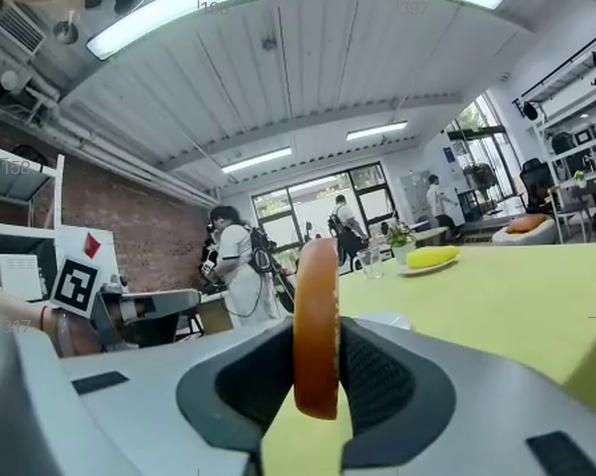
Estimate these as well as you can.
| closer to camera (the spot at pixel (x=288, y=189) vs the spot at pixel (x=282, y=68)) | the spot at pixel (x=282, y=68) |
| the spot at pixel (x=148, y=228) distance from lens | 2.7 m |
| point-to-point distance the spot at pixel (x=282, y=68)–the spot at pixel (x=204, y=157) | 1.8 m |
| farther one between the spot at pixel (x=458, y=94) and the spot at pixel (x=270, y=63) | the spot at pixel (x=458, y=94) |
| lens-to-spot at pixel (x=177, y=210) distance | 3.5 m |
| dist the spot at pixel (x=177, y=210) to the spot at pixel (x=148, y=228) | 0.9 m |
